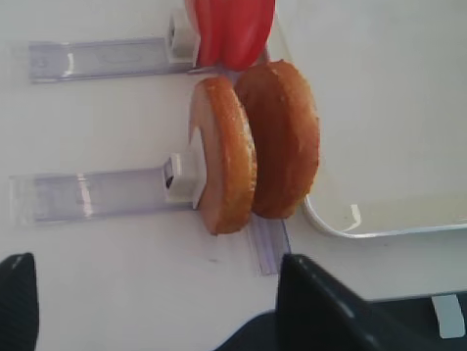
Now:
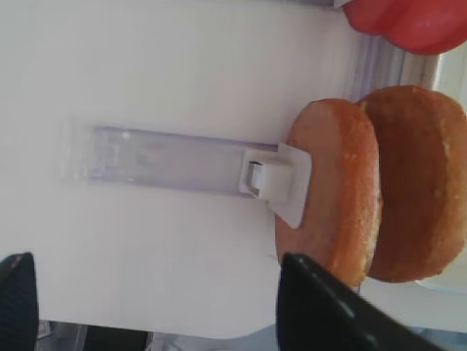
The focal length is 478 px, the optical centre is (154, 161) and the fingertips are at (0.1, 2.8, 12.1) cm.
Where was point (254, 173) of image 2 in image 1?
[167, 169]
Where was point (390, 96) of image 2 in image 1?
[244, 77]
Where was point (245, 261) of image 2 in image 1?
[190, 269]
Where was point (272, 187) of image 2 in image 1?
[183, 168]
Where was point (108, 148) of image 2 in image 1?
[48, 195]
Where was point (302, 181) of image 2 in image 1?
[200, 151]
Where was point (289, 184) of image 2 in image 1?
[194, 161]
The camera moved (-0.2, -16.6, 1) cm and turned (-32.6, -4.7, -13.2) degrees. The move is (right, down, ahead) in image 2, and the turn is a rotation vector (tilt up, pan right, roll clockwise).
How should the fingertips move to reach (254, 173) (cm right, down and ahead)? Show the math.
Same point in image 1: (167, 169)
Lens distortion: small
With the camera's turn undone = (167, 169) rotated by (32.6, 4.7, 13.2) degrees = (246, -123)
Shift in y = -123 − 173 = -296 px
Pixels from centre = -123 − 161 = -284 px
Depth = (focal length × move down − pixels from centre × move ahead) / shift = (478 × (-16.6) − (-284) × 1) / (-296) = (-7934.8 − (-284)) / (-296) = -7650.8 / (-296) = 25.8 cm
Right of the camera = (x − centre x) × depth / focal length = (254 − 154) × 25.8 / 478 = 5.4 cm
Down from the camera = (y − centre y) × depth / focal length = (173 − 161) × 25.8 / 478 = 0.6 cm
From the fingertips = (right, down, depth) − fingertips = (5.4, 0.6, 25.8) − (0.1, 2.8, 12.1) = (5.3, -2.2, 13.7) cm
Between the fingers? no
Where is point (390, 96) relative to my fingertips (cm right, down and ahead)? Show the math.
Same point in image 1: (244, 77)
Lens distortion: small
With the camera's turn undone = (244, 77) rotated by (32.6, 4.7, 13.2) degrees = (384, -240)
Shift in y = -240 − 96 = -336 px
Pixels from centre = -240 − 161 = -401 px
Depth = (focal length × move down − pixels from centre × move ahead) / shift = (478 × (-16.6) − (-401) × 1) / (-336) = (-7934.8 − (-401)) / (-336) = -7533.8 / (-336) = 22.4 cm
Right of the camera ≈ 10.9 cm
Down from the camera ≈ -3.0 cm
From the fingertips = (right, down, depth) − fingertips = (10.9, -3.0, 22.4) − (0.1, 2.8, 12.1) = (10.8, -5.8, 10.3) cm
Between the fingers? no
